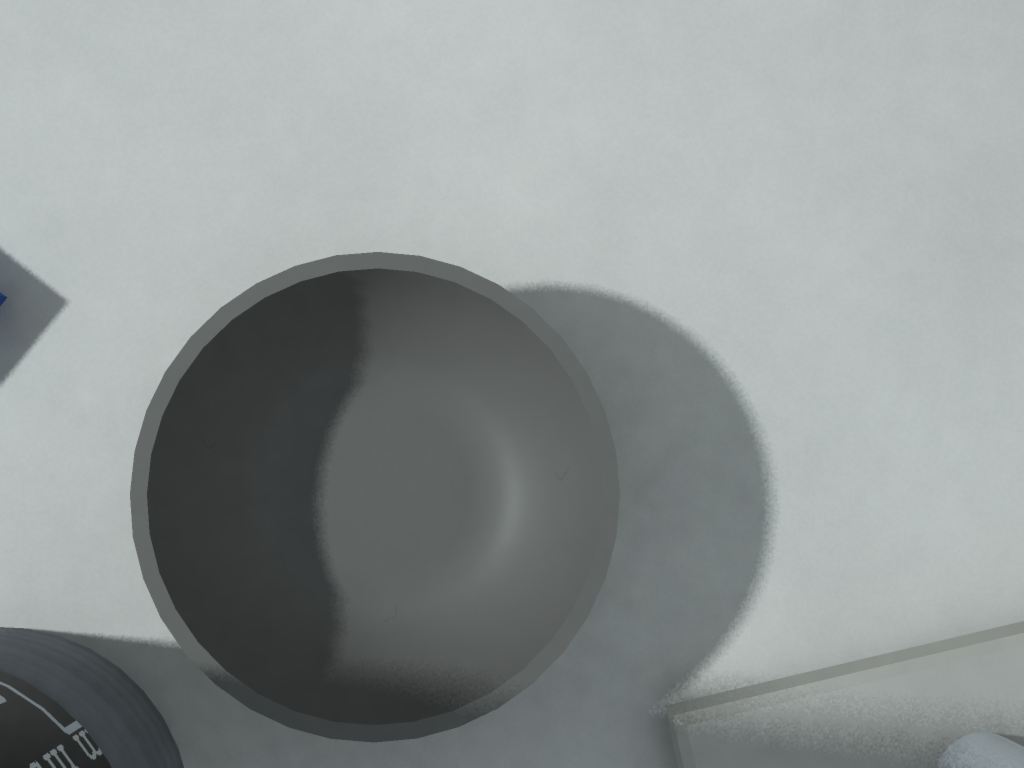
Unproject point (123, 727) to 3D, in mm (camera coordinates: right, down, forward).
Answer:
(-70, 62, 240)

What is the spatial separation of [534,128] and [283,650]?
11.5 centimetres

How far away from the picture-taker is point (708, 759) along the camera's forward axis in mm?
251

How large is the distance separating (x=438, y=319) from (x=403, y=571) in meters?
0.05

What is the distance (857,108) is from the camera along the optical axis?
27.5 centimetres

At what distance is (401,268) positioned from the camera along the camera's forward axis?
0.24 metres

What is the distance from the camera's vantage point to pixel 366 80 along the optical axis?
27.3 centimetres

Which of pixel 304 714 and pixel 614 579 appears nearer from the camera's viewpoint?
pixel 304 714

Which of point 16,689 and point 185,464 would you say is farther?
point 185,464

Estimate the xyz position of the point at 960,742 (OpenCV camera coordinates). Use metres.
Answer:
(0.084, 0.067, 0.250)

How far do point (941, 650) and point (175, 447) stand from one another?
15.0cm

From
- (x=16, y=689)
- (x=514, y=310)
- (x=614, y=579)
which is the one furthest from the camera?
(x=614, y=579)

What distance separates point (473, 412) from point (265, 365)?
41 mm

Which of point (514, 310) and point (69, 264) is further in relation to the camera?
point (69, 264)

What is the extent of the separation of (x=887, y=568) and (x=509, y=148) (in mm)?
114

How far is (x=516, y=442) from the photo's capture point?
26.2 cm

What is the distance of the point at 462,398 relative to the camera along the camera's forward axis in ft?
0.87

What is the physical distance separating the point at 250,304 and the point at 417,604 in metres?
0.07

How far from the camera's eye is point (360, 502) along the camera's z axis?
263 millimetres

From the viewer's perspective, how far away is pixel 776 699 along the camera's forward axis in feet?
0.83

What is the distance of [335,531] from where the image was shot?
26.3cm

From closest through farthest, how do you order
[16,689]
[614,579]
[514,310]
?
1. [16,689]
2. [514,310]
3. [614,579]

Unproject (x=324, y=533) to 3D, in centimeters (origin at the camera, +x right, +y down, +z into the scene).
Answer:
(-3.7, 2.9, 26.3)
